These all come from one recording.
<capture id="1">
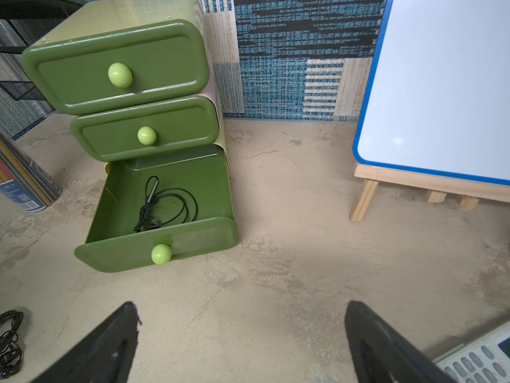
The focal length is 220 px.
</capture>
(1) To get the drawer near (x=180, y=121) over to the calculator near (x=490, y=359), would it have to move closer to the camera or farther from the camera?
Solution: closer
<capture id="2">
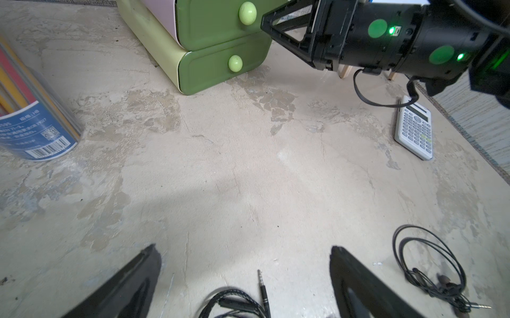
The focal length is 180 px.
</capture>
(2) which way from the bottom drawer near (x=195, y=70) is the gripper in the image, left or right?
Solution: right
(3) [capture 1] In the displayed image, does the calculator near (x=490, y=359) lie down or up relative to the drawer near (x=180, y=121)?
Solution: down
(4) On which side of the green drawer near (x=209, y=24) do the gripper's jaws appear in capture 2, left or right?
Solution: right
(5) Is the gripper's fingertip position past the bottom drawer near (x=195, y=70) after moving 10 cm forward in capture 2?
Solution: no
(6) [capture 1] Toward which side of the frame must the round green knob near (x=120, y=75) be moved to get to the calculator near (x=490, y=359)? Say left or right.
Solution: right
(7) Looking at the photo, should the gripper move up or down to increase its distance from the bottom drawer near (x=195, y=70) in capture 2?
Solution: down
